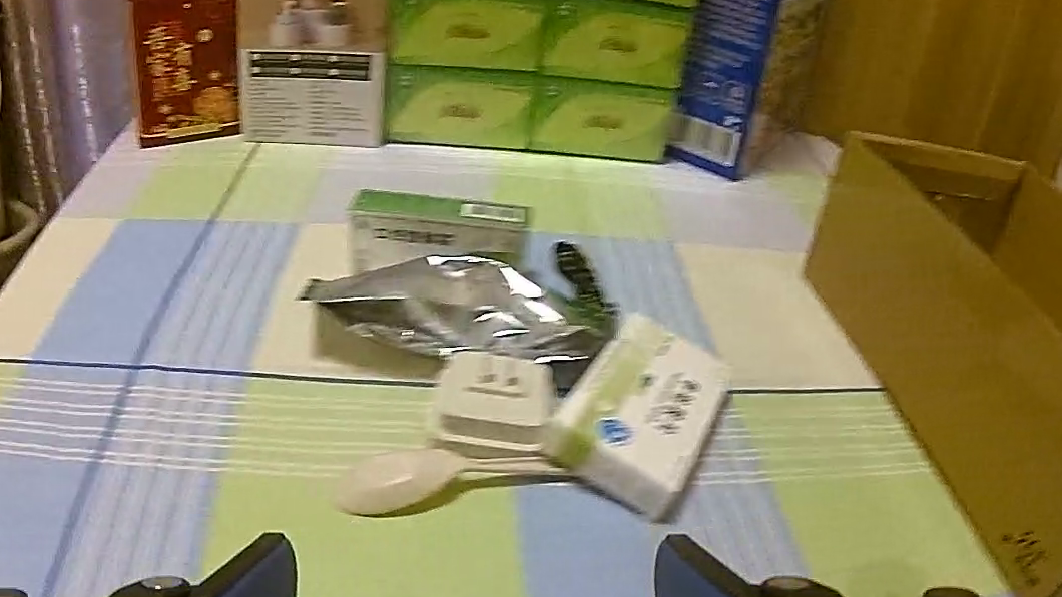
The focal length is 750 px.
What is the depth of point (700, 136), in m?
0.685
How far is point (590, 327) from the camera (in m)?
0.422
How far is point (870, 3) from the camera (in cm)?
72.1
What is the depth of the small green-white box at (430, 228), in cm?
48.5
